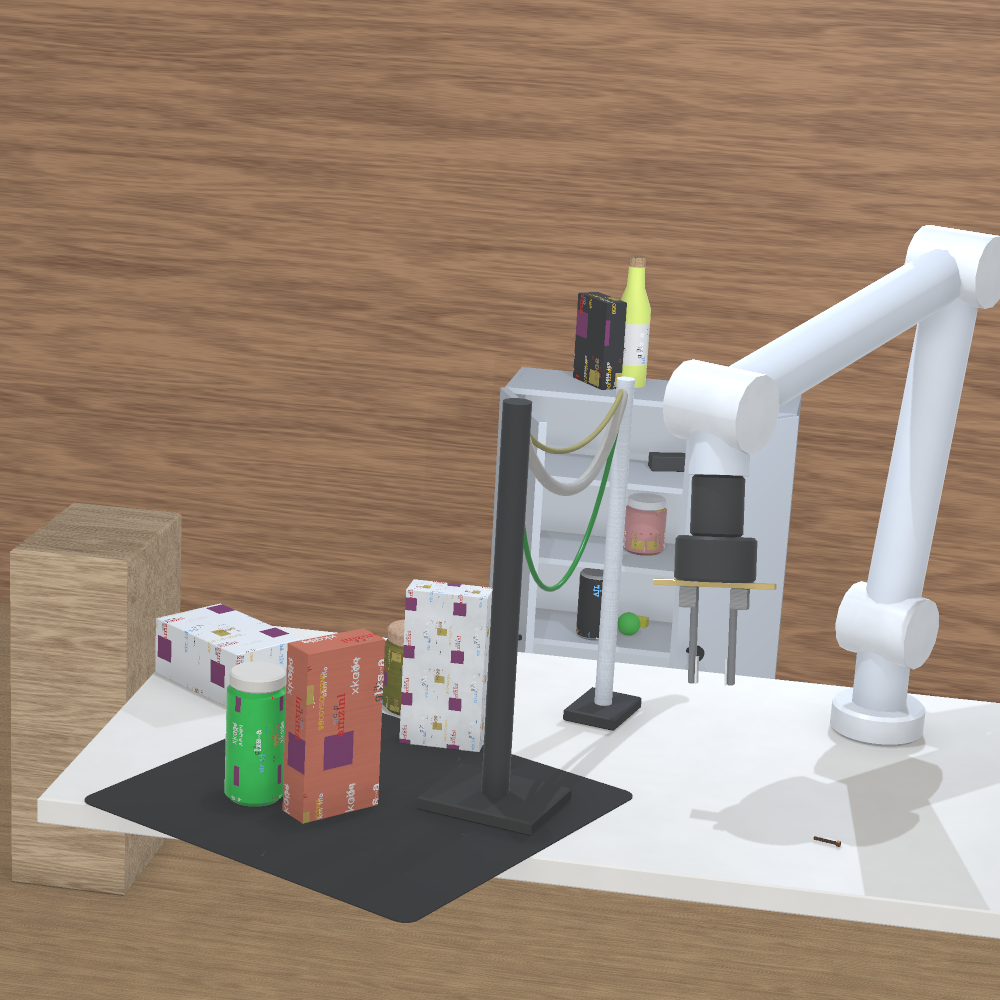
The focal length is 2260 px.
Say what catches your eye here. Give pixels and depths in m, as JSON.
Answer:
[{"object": "jar", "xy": [255, 733], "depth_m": 2.281}]

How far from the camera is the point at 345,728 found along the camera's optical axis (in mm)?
2277

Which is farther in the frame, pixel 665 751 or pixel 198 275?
pixel 198 275

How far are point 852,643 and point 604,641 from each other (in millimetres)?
283

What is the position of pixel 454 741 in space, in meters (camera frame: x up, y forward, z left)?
(-0.266, 2.483, 0.050)

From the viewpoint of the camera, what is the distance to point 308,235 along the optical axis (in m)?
4.72

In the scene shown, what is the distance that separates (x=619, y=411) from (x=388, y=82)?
227.7cm

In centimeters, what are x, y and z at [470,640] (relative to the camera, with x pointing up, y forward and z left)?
(-15.3, 244.9, 3.2)

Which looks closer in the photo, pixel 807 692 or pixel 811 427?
pixel 807 692

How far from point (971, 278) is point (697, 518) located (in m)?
0.45

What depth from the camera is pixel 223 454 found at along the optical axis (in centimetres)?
488.6

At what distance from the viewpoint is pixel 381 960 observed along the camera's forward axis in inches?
139.24

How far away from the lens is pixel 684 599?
7.529ft

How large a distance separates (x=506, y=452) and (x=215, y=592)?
282.8 cm

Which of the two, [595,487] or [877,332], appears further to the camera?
[595,487]

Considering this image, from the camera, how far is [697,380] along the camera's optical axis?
89.63 inches

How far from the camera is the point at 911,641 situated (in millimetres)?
2538

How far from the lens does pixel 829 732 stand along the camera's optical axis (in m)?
2.60
